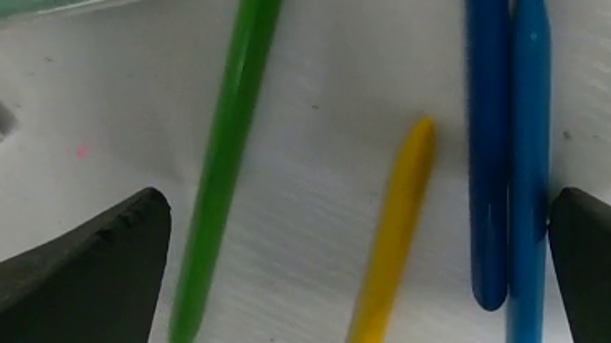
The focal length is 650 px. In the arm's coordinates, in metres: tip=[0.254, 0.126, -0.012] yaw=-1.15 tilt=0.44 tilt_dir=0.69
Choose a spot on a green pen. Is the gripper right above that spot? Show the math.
Green pen: at (227, 157)
Where the gripper would land: (360, 194)
Gap right in the picture: about -0.031 m
Gap up in the picture: about 0.009 m
Picture right, in the arm's axes = (cos(yaw), sin(yaw)) = (cos(-1.15), sin(-1.15)) = (0.408, -0.913)
Picture up, in the arm's axes = (-sin(yaw), cos(yaw)) = (0.913, 0.408)
Move = gap right * picture right + gap up * picture up = -0.031 * (0.408, -0.913) + 0.009 * (0.913, 0.408) = (-0.004, 0.032) m
New position = tip + move = (0.254, 0.126) + (-0.004, 0.032) = (0.250, 0.158) m
Length of the move = sqrt((-0.004)^2 + 0.032^2) = 0.032 m
Lined up (within 0.02 m)? 0.032 >= 0.02, so no
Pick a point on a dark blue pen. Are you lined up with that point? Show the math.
Dark blue pen: at (487, 33)
Where the gripper would land: (360, 194)
Gap right in the picture: about 0.027 m
Gap up in the picture: about 0.041 m
Picture right, in the arm's axes = (cos(yaw), sin(yaw)) = (cos(-1.15), sin(-1.15)) = (0.408, -0.913)
Picture up, in the arm's axes = (-sin(yaw), cos(yaw)) = (0.913, 0.408)
Move = gap right * picture right + gap up * picture up = 0.027 * (0.408, -0.913) + 0.041 * (0.913, 0.408) = (0.048, -0.008) m
New position = tip + move = (0.254, 0.126) + (0.048, -0.008) = (0.302, 0.118) m
Length of the move = sqrt(0.048^2 + (-0.008)^2) = 0.049 m
Lined up (within 0.02 m)? 0.049 >= 0.02, so no
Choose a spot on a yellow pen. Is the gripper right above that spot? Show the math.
Yellow pen: at (380, 289)
Where the gripper would land: (360, 194)
Gap right in the picture: about 0.005 m
Gap up in the picture: about -0.028 m
Picture right, in the arm's axes = (cos(yaw), sin(yaw)) = (cos(-1.15), sin(-1.15)) = (0.408, -0.913)
Picture up, in the arm's axes = (-sin(yaw), cos(yaw)) = (0.913, 0.408)
Move = gap right * picture right + gap up * picture up = 0.005 * (0.408, -0.913) + (-0.028) * (0.913, 0.408) = (-0.024, -0.016) m
New position = tip + move = (0.254, 0.126) + (-0.024, -0.016) = (0.230, 0.110) m
Length of the move = sqrt((-0.024)^2 + (-0.016)^2) = 0.029 m
Lined up (within 0.02 m)? 0.029 >= 0.02, so no
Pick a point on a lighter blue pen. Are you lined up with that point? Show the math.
Lighter blue pen: at (529, 198)
Where the gripper would land: (360, 194)
Gap right in the picture: about 0.039 m
Gap up in the picture: about 0.003 m
Picture right, in the arm's axes = (cos(yaw), sin(yaw)) = (cos(-1.15), sin(-1.15)) = (0.408, -0.913)
Picture up, in the arm's axes = (-sin(yaw), cos(yaw)) = (0.913, 0.408)
Move = gap right * picture right + gap up * picture up = 0.039 * (0.408, -0.913) + 0.003 * (0.913, 0.408) = (0.019, -0.034) m
New position = tip + move = (0.254, 0.126) + (0.019, -0.034) = (0.273, 0.092) m
Length of the move = sqrt(0.019^2 + (-0.034)^2) = 0.039 m
Lined up (within 0.02 m)? 0.039 >= 0.02, so no
